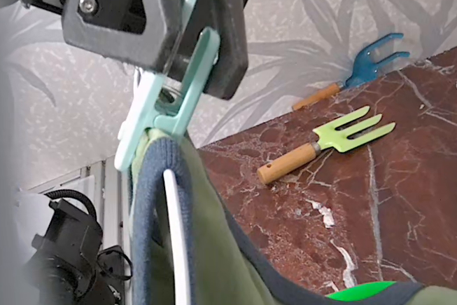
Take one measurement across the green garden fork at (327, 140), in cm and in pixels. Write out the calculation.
Real span ≈ 18.9 cm
Endpoints: (258, 171), (382, 117)
Span in pixels = √((382 − 258)² + (171 − 117)²) = 135 px
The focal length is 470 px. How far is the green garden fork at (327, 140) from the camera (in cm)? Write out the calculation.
Depth = focal length × real span / span in pixels = 470 × 18.9 / 135 = 65.8 cm
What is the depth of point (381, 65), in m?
0.772
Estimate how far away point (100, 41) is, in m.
0.184
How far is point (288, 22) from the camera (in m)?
0.730
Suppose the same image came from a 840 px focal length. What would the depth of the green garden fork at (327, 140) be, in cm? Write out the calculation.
Depth = focal length × real span / span in pixels = 840 × 18.9 / 135 = 117.6 cm
